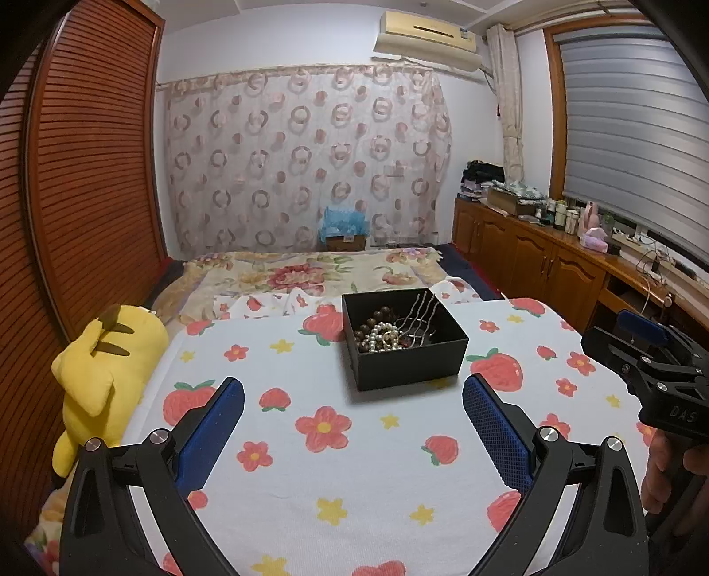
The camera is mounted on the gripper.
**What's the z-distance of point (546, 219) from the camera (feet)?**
4.8

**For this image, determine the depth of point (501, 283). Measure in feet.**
5.7

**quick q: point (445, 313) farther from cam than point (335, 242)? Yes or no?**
no

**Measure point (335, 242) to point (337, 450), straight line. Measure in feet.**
6.0

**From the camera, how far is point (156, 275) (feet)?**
3.3

